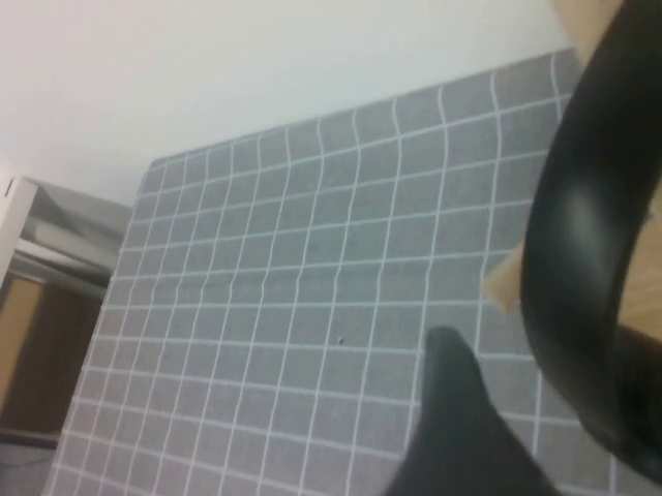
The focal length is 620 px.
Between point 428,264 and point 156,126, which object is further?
point 156,126

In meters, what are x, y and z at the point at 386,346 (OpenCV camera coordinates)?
(0.050, 0.073, 0.495)

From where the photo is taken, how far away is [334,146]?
0.633m

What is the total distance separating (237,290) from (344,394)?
19.4 cm

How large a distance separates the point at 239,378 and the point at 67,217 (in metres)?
0.708

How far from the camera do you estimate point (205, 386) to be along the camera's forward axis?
0.622 meters

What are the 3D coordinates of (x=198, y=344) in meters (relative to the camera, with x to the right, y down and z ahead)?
(-0.131, 0.094, 0.656)

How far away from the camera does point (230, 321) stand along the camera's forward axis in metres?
0.637

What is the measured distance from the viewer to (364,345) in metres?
0.511

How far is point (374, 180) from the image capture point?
57.4 cm

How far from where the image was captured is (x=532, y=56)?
50.3 cm

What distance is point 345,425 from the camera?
0.494 meters

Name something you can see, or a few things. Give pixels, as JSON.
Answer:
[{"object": "broad curved band", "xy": [580, 269]}]

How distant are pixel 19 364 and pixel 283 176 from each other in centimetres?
100.4

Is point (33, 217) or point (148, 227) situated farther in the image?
point (33, 217)

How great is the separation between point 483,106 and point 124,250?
525 mm

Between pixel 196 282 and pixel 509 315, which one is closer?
pixel 509 315

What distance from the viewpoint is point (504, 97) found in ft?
1.663
